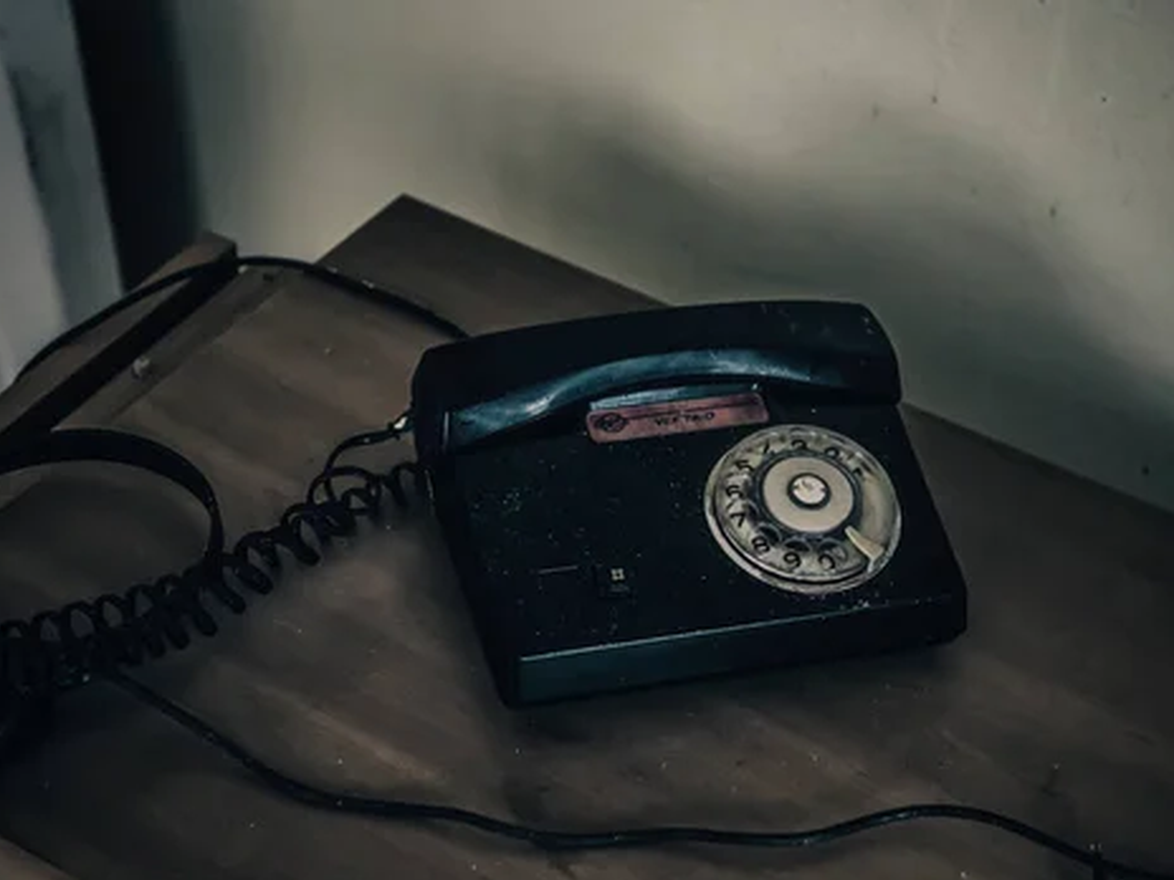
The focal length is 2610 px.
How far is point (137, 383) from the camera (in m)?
1.264
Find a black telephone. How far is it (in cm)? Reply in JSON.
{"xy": [681, 494], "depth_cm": 116.4}
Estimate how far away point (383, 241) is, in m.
1.382
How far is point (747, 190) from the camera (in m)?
1.381
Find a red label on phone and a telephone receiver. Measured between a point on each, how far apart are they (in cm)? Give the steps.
Red label on phone: pixel (674, 418), depth ≈ 119.1 cm
Telephone receiver: pixel (646, 357), depth ≈ 117.2 cm
Offset in the image plane ≈ 2.9 cm
Depth offset = 119.1 - 117.2 = 1.9 cm
Distance = √(offset in the image plane² + depth offset²) = √(2.9² + 1.9²) = 3.5 cm
